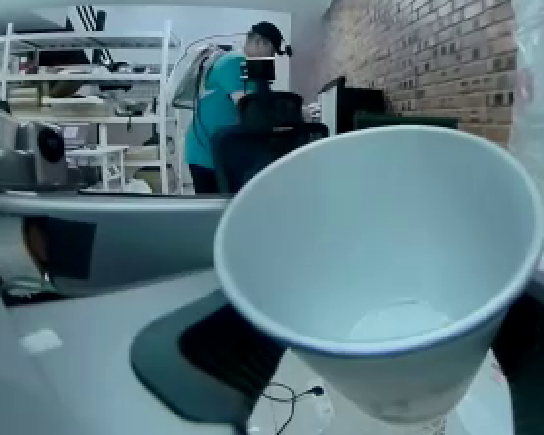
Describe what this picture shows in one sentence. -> An empty white cup is seen close up in front of the camera, while a person in a teal shirt and black cap stands in the background near white shelves and a brick wall.
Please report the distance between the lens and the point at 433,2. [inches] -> 35.8 inches
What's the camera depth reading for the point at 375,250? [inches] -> 3.9 inches
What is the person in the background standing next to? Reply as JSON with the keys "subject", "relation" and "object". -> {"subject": "person", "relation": "next to", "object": "black office chair"}
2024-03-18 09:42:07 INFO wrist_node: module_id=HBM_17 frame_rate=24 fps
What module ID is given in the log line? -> The module ID in the log line is HBM_17.
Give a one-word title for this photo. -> Cup
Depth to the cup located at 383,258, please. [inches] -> 3.9 inches
